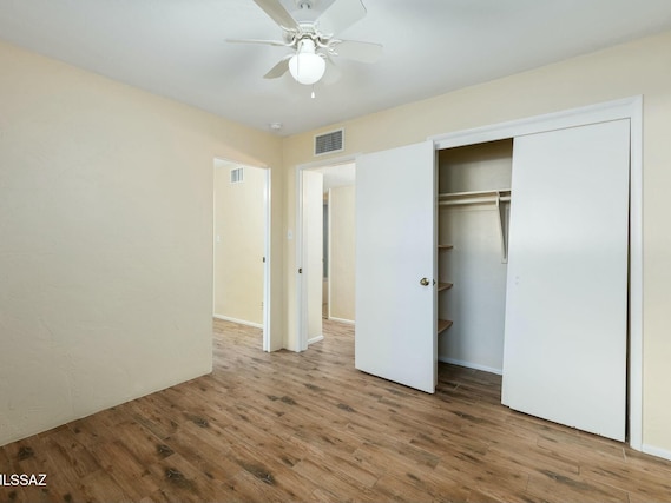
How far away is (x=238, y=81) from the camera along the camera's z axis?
2418mm

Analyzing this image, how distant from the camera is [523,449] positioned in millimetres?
2054

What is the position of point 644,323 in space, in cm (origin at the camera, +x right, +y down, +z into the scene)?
(186, 43, 205)

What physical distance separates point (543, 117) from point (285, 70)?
1.82 meters

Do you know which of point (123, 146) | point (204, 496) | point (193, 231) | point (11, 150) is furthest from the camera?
point (193, 231)

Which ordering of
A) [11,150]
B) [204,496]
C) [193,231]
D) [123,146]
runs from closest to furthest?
[204,496] → [11,150] → [123,146] → [193,231]

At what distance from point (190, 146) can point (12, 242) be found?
148cm

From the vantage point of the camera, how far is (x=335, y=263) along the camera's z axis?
17.7 ft

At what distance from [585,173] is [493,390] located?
1847 mm

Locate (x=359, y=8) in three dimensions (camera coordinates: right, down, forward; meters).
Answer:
(0.10, -1.04, 1.40)

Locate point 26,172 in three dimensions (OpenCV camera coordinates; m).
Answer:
(-1.99, -0.51, 1.99)

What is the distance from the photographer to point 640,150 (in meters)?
2.06

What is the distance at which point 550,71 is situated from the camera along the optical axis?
2328mm

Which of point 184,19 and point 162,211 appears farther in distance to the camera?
point 162,211

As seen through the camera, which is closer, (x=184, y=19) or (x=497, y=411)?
(x=184, y=19)

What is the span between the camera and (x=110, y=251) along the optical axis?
2.39 meters

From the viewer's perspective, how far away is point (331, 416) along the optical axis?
7.75 feet

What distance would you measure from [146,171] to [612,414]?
376 cm

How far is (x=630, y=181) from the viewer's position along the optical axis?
2.11 metres

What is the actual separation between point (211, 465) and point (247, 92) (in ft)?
8.65

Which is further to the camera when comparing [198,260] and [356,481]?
[198,260]

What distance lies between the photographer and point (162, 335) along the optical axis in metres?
2.73

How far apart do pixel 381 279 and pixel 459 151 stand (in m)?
1.57
